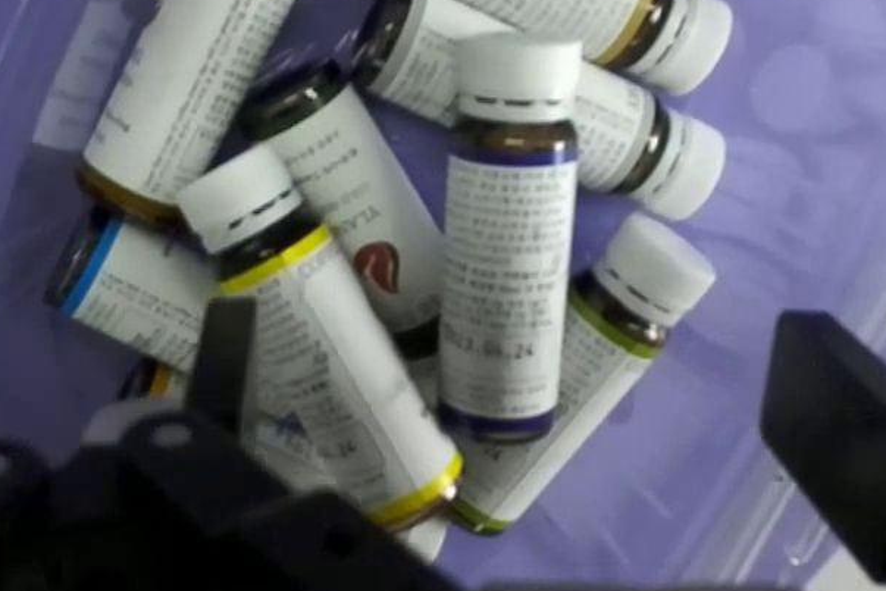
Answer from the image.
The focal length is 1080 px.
The purple-banded bottle at (504, 283) is where the brown-banded bottle at (199, 63) has to end up. Which way does it move, left or right?
Answer:
Right.
The purple-banded bottle at (504, 283) doesn't move. Which direction in the frame, up or down, does the brown-banded bottle at (199, 63) have to travel to reach it?
Answer:
Down.
Is the measured width of the purple-banded bottle at (504, 283) below 0.01 m? Yes or no?
Answer:
No.
